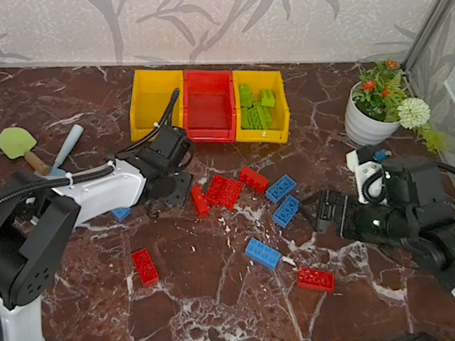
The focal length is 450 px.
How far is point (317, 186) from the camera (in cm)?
99.3
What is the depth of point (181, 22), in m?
1.17
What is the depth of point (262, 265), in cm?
88.4
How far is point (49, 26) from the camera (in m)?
1.18
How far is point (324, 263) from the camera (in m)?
0.89
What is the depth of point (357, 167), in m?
0.71
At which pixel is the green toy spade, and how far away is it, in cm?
(14, 141), 107.2 cm
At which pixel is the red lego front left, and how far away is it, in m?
(143, 260), 0.873 m
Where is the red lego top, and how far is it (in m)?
(250, 177), 0.986 m
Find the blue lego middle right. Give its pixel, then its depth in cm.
(285, 214), 93.4 cm
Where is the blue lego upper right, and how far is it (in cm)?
(276, 192), 96.6 cm
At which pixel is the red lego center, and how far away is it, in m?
(223, 191), 0.968 m
